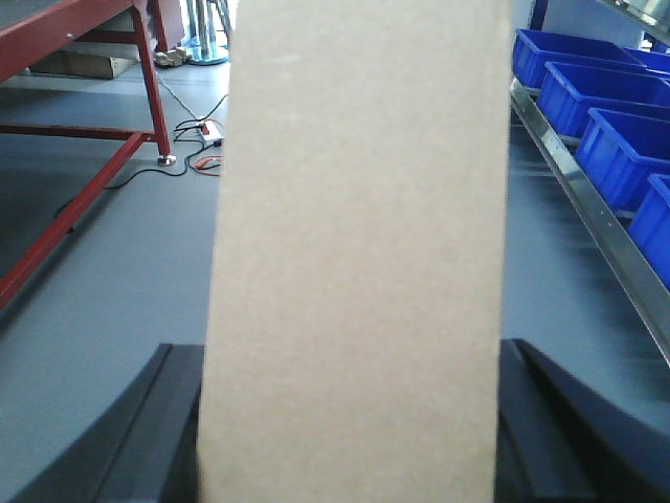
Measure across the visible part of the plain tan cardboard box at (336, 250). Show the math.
True span ~ 4.4 cm
Endpoints: (214, 245), (503, 258)
Span in pixels = sqrt((503 - 214)**2 + (258 - 245)**2) = 289 px
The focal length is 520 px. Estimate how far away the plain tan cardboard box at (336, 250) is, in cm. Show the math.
Distance from the camera = focal length * true span / span in pixels = 520 * 4.4 / 289 = 7.9 cm
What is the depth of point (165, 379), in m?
0.09
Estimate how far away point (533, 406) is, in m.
0.09
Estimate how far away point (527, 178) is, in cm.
227.6
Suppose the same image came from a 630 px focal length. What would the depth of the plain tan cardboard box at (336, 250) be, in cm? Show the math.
Distance from the camera = focal length * true span / span in pixels = 630 * 4.4 / 289 = 9.6 cm
